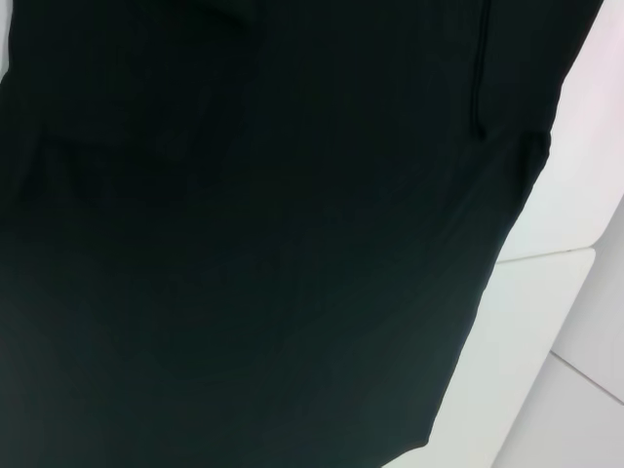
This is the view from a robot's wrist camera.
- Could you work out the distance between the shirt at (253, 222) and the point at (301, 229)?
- 0.047 m
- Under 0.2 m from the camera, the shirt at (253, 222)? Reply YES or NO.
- NO
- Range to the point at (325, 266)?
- 0.481 m
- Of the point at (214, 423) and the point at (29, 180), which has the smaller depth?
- the point at (29, 180)
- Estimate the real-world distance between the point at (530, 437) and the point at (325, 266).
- 0.654 m
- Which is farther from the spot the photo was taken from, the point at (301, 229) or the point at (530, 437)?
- the point at (530, 437)
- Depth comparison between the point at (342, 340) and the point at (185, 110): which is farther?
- the point at (342, 340)
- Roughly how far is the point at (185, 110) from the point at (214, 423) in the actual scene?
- 0.279 m
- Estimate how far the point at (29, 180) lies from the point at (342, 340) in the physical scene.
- 0.326 m
